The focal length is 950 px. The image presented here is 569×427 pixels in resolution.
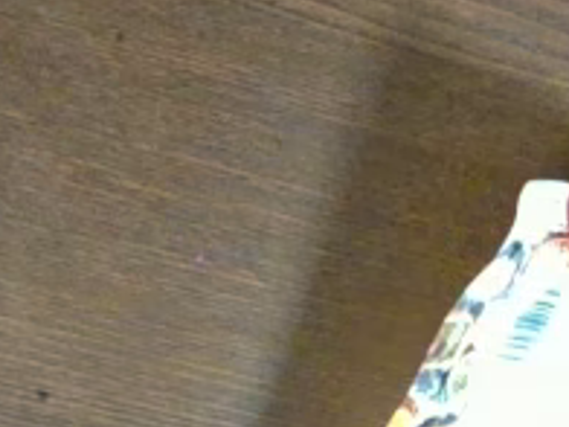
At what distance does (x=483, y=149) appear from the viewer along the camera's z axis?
0.265 metres

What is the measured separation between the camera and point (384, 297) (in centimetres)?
27.5

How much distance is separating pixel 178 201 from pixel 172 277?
0.022 metres

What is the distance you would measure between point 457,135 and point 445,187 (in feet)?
0.049

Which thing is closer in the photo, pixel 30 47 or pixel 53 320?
pixel 30 47

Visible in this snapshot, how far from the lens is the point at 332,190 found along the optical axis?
0.265 metres

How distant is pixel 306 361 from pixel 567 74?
10.7 cm

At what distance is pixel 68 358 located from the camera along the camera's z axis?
27.4cm

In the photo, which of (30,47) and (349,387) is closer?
(30,47)

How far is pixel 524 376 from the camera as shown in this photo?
0.859 feet

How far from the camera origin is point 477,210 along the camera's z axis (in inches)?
10.62

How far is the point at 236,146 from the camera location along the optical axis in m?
0.260

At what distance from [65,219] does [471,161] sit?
0.114 meters

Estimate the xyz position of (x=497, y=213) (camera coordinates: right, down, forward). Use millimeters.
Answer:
(58, -1, 270)

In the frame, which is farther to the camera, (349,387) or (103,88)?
(349,387)

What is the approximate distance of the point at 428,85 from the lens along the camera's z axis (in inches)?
10.21

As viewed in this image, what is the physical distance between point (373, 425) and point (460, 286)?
0.048 m

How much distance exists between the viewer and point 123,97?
25.4 centimetres

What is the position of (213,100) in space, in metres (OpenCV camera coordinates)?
(-0.020, -0.031, 0.256)

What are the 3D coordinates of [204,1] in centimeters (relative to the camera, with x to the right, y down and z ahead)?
(-2.2, -5.7, 24.9)

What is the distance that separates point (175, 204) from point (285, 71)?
0.048 m
